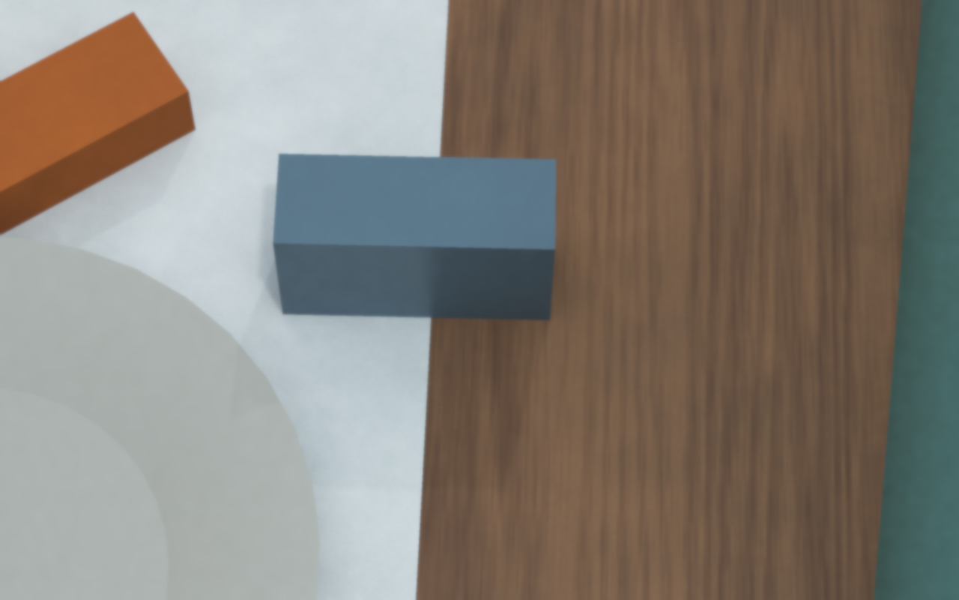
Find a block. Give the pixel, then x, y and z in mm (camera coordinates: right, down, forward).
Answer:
(415, 236), at (-20, -20, 794)

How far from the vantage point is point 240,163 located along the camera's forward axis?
0.863m

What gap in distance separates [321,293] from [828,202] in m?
0.173

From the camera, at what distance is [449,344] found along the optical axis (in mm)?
833

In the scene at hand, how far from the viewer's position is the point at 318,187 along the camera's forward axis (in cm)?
80.1

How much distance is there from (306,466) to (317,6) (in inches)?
7.10

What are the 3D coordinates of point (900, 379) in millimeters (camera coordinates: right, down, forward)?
(131, 25, 801)

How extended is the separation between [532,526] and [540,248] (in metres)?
0.088

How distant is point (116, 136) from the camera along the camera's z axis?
33.17 inches

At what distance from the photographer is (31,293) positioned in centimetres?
82.5

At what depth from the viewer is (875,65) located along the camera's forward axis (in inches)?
34.70

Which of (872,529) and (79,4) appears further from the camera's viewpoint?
(79,4)

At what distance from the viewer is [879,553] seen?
79.5cm

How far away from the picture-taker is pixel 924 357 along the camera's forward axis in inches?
29.37

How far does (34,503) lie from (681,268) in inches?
8.77

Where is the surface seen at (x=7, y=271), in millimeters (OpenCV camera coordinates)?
(-152, -9, 827)

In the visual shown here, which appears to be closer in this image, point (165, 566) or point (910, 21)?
point (165, 566)
